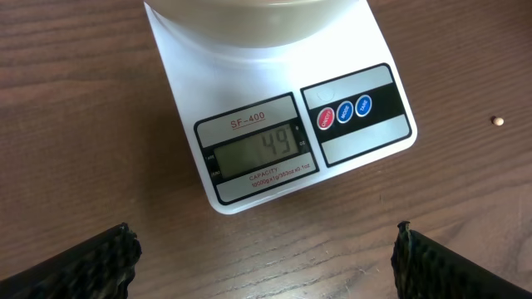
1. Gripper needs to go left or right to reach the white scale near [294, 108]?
right
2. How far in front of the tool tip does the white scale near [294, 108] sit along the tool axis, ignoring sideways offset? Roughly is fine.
10 cm
